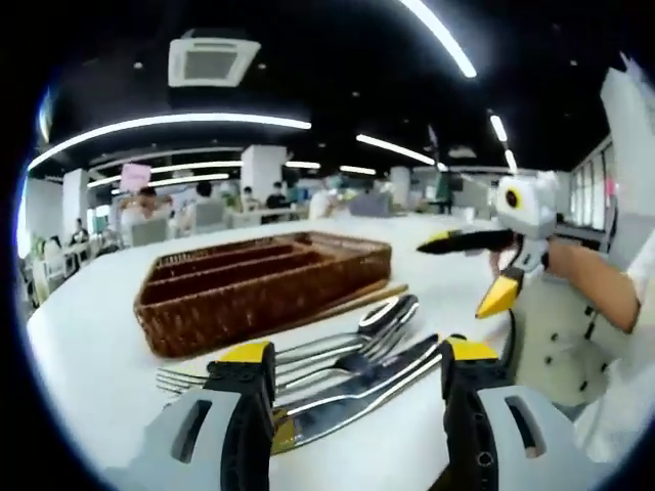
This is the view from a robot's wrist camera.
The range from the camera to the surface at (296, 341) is 181 mm.
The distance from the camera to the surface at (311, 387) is 126 mm.
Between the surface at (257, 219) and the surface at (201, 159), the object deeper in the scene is the surface at (201, 159).
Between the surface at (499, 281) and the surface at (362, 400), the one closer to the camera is the surface at (362, 400).
